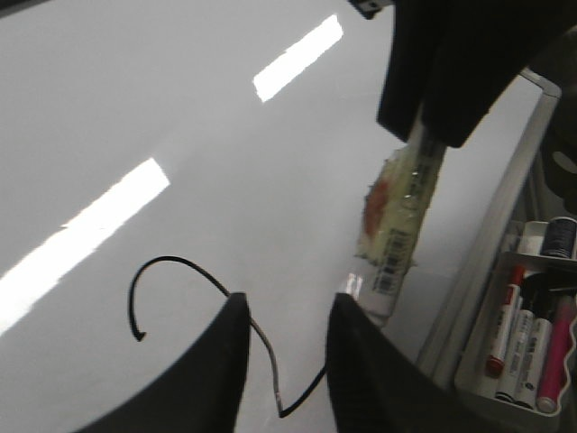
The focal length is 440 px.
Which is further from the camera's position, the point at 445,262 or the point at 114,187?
the point at 445,262

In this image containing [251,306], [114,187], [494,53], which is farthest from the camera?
[114,187]

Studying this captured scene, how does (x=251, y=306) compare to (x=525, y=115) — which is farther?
(x=525, y=115)

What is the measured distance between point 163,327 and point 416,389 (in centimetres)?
18.6

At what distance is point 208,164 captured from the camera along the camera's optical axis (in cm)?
31.1

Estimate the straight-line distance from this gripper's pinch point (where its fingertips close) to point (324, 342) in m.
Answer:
0.15

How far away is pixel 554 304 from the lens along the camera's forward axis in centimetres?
45.7

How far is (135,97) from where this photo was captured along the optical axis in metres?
0.33

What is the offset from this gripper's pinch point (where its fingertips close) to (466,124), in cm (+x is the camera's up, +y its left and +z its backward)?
(5.9, -6.1, -3.7)

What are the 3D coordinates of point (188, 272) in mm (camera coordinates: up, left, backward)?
(-43, 58, -257)

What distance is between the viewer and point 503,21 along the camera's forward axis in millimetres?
145

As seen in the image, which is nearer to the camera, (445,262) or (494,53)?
(494,53)

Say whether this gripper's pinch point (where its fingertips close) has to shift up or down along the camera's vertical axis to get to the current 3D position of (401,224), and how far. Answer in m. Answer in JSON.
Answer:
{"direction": "up", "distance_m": 0.024}

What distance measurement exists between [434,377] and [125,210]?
0.21 m

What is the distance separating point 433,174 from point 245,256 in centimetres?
14.6

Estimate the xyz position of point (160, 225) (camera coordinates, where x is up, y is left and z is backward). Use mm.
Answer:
(-16, 78, -270)

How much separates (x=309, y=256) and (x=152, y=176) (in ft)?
0.38

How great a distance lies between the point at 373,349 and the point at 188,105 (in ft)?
0.95

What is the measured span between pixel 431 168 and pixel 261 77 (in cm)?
26.2

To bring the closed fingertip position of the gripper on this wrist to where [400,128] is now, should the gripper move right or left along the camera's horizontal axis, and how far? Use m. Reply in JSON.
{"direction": "right", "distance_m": 0.043}

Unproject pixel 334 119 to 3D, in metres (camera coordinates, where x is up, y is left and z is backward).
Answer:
(0.069, -0.039, -0.387)

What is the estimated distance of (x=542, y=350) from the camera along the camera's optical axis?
0.42 m

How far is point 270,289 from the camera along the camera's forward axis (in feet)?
0.87

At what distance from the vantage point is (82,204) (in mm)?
263

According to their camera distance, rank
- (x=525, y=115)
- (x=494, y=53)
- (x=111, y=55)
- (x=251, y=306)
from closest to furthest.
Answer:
(x=494, y=53)
(x=251, y=306)
(x=111, y=55)
(x=525, y=115)

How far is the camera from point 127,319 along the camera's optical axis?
23.1 cm

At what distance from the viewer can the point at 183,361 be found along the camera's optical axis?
80 mm
